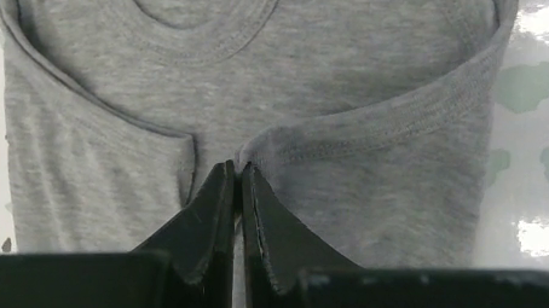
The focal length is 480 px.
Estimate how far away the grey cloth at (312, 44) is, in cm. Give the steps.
Physical span ≈ 19.9 cm
Endpoints: (5, 44), (506, 44)
Apparent span = 506 - 5 = 501 px
Depth = focal length × physical span / apparent span = 480 × 19.9 / 501 = 19.1 cm
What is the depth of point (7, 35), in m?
0.209
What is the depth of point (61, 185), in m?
0.221
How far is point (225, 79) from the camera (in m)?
0.192
